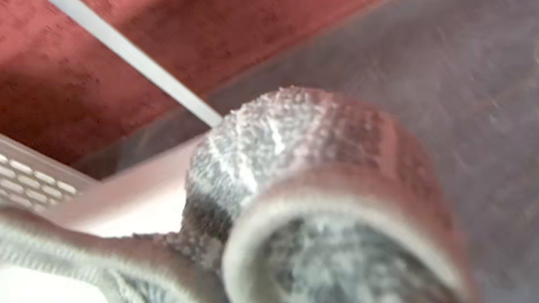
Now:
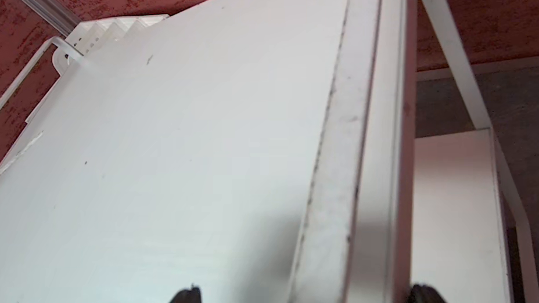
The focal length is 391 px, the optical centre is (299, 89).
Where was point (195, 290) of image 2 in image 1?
moved
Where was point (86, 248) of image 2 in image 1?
out of view
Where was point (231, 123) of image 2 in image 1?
out of view
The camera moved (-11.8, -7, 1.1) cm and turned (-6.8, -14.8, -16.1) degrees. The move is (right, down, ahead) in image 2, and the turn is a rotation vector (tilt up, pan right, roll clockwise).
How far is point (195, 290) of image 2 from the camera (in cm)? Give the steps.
In image 1: it moved, so can't triangulate
Depth ≈ 9.5 cm
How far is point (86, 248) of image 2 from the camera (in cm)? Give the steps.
In image 1: out of view, so can't triangulate
Depth ≈ 15.3 cm
